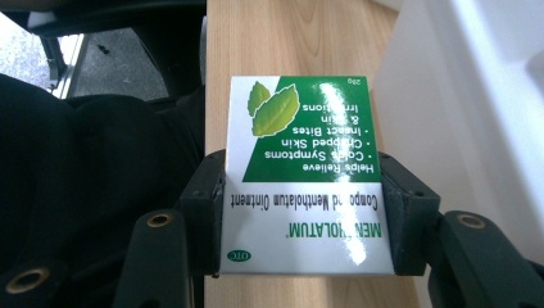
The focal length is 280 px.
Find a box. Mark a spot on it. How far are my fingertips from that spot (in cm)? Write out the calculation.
Where the fingertips would meet: at (293, 170), depth ≈ 11.2 cm
Box: at (304, 223), depth ≈ 8.3 cm
Ahead = object depth − fingertip depth = 8.3 − 11.2 = -2.9 cm
Right of the fingertips ≈ 0.1 cm
Down from the fingertips ≈ 1.4 cm
Total distance = √(ahead² + right² + down²) = √((-2.9)² + 0.1² + 1.4²) = 3.2 cm
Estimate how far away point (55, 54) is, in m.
1.04
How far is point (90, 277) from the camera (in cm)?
21.5
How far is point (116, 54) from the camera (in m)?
1.12
